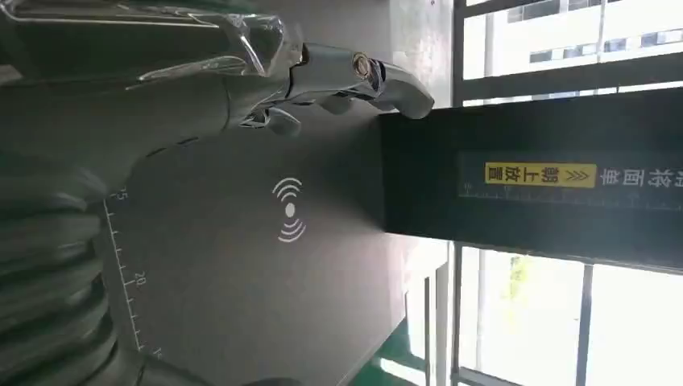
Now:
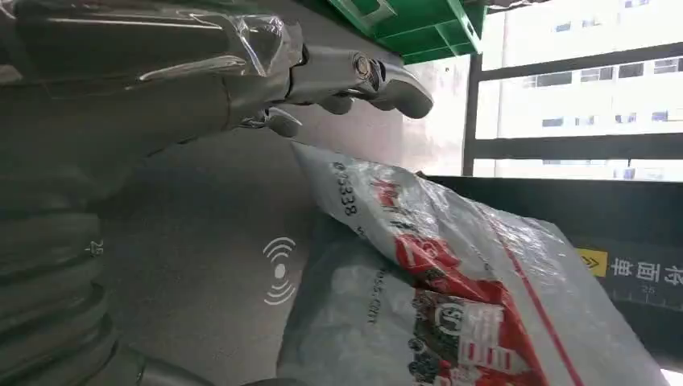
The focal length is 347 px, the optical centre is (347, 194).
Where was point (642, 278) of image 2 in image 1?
[628, 184]
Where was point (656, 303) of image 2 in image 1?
[640, 206]
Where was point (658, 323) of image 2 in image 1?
[641, 224]
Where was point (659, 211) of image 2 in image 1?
[644, 119]
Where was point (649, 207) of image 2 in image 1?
[635, 116]
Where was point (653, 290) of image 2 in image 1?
[638, 194]
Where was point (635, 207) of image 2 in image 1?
[621, 118]
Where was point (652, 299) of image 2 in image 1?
[637, 202]
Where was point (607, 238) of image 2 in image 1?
[596, 151]
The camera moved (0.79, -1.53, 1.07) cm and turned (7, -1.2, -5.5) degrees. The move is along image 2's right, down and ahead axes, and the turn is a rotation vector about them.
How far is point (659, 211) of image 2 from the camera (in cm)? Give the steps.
In image 1: (644, 119)
Lens distortion: small
Without the rotation = (644, 119) rotated by (-7, 1.2, 5.5) degrees = (656, 190)
Shift in y = 190 - 211 = -21 px
Pixels from centre = 190 - 194 = -4 px
Depth = (focal length * move down - pixels from centre * move ahead) / shift = (347 * (-1.53) - (-4) * 1.07) / (-21) = (-530.91 - (-4.28)) / (-21) = -526.63 / (-21) = 25.1 cm
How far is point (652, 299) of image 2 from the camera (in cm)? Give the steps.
In image 1: (637, 202)
Lens distortion: small
Without the rotation = (637, 202) rotated by (-7, 1.2, 5.5) degrees = (650, 274)
Shift in y = 274 - 299 = -25 px
Pixels from centre = 274 - 194 = 80 px
Depth = (focal length * move down - pixels from centre * move ahead) / shift = (347 * (-1.53) - 80 * 1.07) / (-25) = (-530.91 - 85.6) / (-25) = -616.51 / (-25) = 24.7 cm
